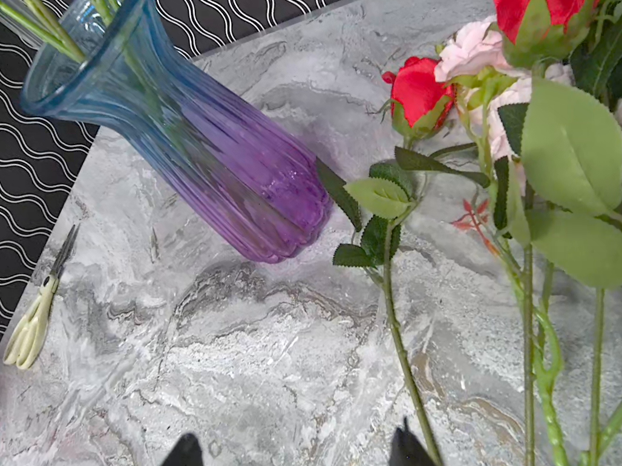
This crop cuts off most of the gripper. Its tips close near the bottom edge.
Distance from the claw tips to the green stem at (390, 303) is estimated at 21.0 cm.
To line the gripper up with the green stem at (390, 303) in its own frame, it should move 7.1 cm to the right and 9.2 cm down.
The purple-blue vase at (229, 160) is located 21.6 cm from the end effector's fingertips.
